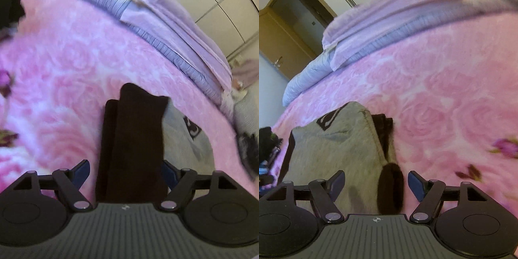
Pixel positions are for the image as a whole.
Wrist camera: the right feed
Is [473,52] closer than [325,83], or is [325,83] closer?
[473,52]

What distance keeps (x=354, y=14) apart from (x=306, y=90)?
1.914 feet

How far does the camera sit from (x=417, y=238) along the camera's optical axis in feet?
0.14

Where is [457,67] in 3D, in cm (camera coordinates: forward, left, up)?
(22.8, -13.0, 11.3)

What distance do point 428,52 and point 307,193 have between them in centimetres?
37.1

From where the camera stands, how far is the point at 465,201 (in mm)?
63

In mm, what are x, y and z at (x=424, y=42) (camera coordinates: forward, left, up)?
(370, -113, 260)

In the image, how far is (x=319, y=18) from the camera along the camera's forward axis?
1439mm

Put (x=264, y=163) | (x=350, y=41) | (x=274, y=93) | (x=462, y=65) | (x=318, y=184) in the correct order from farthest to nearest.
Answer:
(x=274, y=93) → (x=350, y=41) → (x=264, y=163) → (x=462, y=65) → (x=318, y=184)

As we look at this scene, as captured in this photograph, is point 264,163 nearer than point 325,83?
Yes

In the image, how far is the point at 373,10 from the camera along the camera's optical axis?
501 mm

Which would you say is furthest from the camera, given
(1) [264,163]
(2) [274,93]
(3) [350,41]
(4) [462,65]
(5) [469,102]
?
(2) [274,93]

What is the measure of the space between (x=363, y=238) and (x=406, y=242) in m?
0.02

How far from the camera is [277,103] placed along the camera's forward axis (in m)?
1.39

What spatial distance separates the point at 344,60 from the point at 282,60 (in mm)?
1329

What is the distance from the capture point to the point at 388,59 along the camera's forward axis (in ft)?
1.33

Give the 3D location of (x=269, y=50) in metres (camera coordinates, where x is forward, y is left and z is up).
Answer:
(1.064, 1.355, 0.952)

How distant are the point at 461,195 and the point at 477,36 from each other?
1.257 ft

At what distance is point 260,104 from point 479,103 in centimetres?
191.8

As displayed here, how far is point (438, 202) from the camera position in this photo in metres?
0.07

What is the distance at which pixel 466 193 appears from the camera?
7.1 centimetres

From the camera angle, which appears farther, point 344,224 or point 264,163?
point 264,163

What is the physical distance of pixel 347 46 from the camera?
1.966ft
